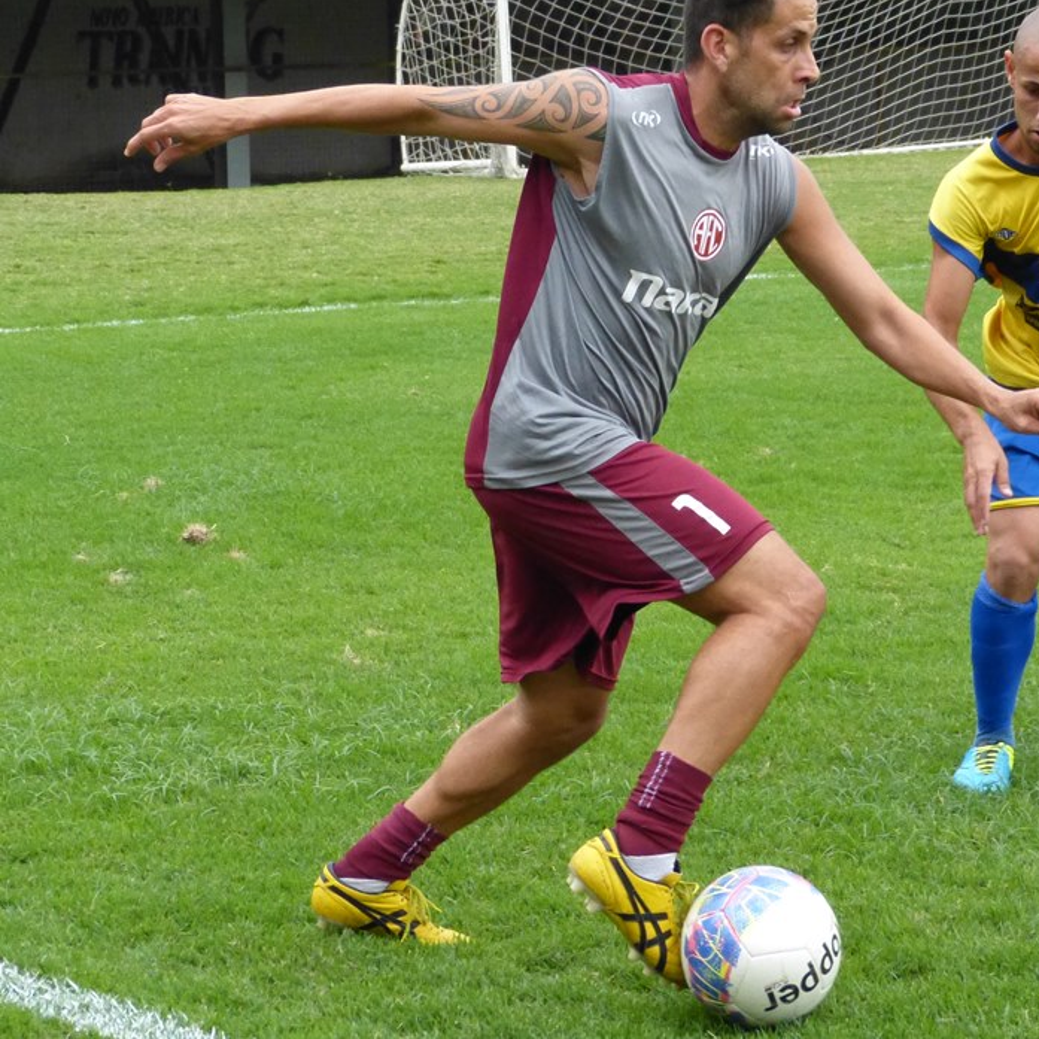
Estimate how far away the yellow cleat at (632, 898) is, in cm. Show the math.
Opposite edges: (568, 864), (685, 982)
Real size ~ 23.3 cm
Apparent size = sqrt((685 - 568)**2 + (982 - 864)**2) = 166 px
Focal length ~ 3780 px
Distance = focal length * real size / apparent size = 3780 * 23.3 / 166 = 530.6 cm
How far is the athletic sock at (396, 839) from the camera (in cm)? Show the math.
Opposite edges: (339, 879), (408, 809)
Real size ~ 14.6 cm
Apparent size = sqrt((408 - 339)**2 + (879 - 809)**2) = 98 px
Distance = focal length * real size / apparent size = 3780 * 14.6 / 98 = 563.1 cm
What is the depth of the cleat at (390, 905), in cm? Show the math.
Opposite edges: (310, 904), (468, 936)
Real size ~ 24.0 cm
Apparent size = sqrt((468 - 310)**2 + (936 - 904)**2) = 161 px
Distance = focal length * real size / apparent size = 3780 * 24.0 / 161 = 563.5 cm
